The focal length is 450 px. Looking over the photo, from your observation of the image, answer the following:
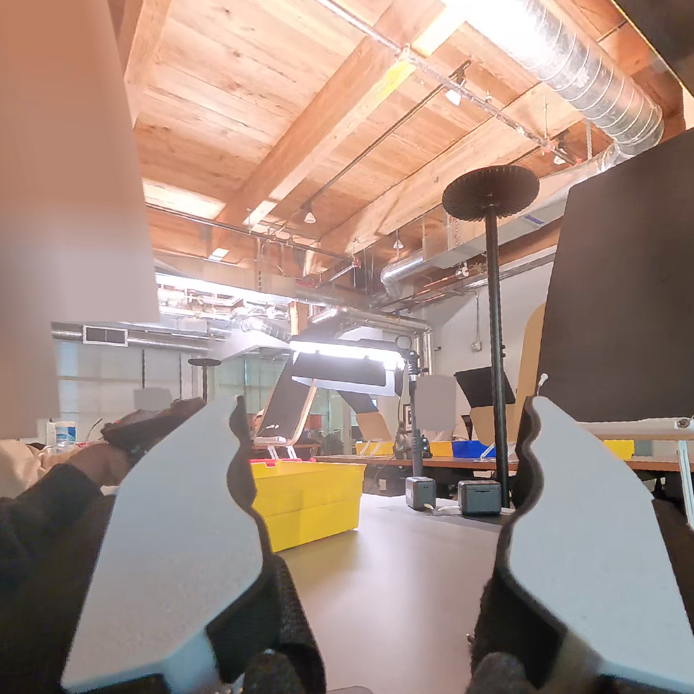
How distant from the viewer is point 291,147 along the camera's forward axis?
4.08 m

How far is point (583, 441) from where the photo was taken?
98 millimetres

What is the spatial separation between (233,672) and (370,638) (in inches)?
11.97

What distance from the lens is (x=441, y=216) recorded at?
4.87 meters

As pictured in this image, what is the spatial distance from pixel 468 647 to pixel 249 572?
0.30 meters

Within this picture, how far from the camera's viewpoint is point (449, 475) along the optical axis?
2.58 metres

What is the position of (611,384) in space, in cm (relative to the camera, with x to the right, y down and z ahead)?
(36.7, 5.5, 59.1)

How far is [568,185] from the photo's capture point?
3537 mm

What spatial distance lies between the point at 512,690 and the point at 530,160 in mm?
4928

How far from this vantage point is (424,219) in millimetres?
5070

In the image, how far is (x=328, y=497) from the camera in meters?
0.64

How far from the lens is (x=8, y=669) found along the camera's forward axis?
5.7 centimetres

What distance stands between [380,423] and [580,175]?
2.35m

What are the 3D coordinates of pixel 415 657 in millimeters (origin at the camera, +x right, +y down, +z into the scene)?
(48, 215, 276)

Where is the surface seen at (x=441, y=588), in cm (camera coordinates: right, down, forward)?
(9.6, 24.3, 41.2)

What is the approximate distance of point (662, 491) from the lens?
1962 mm
